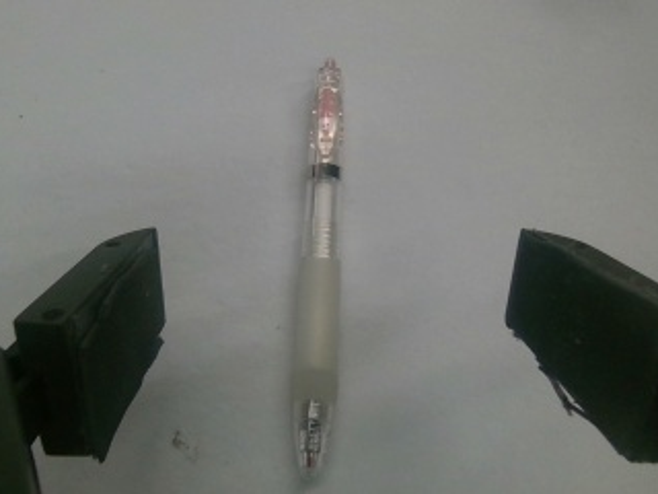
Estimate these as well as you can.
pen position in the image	x=319, y=278
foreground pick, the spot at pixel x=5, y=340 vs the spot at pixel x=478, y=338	spot at pixel x=5, y=340
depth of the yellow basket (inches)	yellow basket not visible
